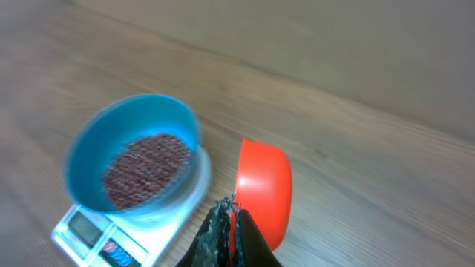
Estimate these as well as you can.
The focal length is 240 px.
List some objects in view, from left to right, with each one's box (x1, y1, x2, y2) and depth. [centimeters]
- white kitchen scale: [51, 148, 212, 267]; 32.2 cm
- blue bowl: [65, 94, 200, 215]; 34.3 cm
- brown beans: [103, 134, 191, 209]; 33.1 cm

